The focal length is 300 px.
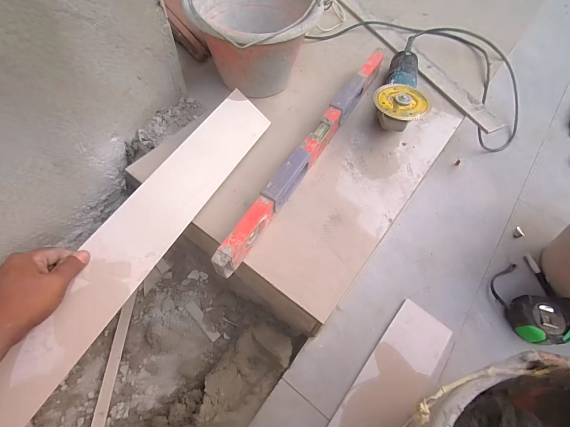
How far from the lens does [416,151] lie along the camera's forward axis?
23.32 inches

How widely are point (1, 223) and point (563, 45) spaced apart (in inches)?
61.45

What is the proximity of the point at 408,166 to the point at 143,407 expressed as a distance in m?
0.618

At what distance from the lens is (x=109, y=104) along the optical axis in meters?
0.509

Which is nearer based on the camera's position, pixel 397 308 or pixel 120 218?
pixel 120 218

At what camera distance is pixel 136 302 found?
22.85 inches

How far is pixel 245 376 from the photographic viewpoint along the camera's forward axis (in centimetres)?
48.8

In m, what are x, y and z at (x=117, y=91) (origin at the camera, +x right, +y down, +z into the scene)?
(-0.282, -0.205, 0.508)

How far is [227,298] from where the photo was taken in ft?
1.905

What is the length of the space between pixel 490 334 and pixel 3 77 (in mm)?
815

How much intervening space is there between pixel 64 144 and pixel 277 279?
1.323ft

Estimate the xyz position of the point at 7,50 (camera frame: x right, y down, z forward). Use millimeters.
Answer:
(-335, -197, 365)

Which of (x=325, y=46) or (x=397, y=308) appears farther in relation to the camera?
(x=325, y=46)

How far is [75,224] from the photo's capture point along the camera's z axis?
22.95 inches

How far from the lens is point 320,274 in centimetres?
46.3

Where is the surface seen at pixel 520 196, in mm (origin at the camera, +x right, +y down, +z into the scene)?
(528, -38, 677)

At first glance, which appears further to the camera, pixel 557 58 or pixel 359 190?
pixel 557 58

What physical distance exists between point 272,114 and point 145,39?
25.0 cm

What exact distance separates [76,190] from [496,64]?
37.41 inches

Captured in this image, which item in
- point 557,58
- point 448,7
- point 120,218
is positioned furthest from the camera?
point 448,7

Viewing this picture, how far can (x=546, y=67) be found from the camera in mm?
928

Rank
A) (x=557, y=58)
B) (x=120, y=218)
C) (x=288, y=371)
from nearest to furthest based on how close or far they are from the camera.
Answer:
1. (x=120, y=218)
2. (x=288, y=371)
3. (x=557, y=58)

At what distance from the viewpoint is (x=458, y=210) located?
0.645 metres
